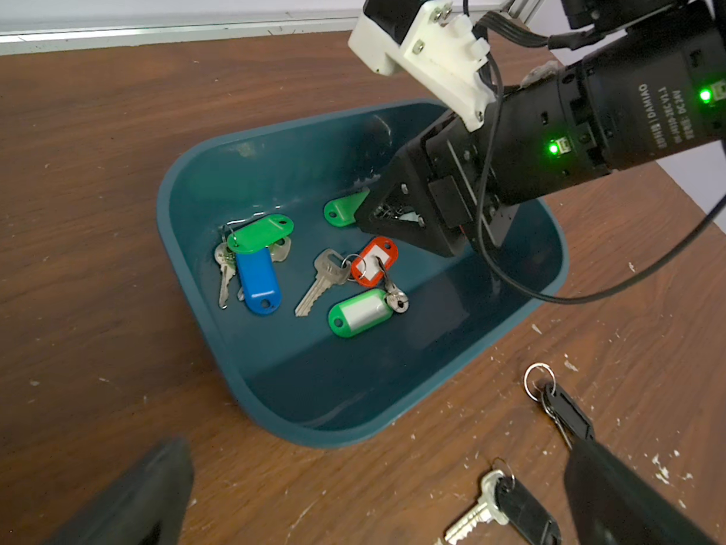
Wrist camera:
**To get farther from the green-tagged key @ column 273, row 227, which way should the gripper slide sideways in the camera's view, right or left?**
right

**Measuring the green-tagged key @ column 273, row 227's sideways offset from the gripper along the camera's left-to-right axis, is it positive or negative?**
negative

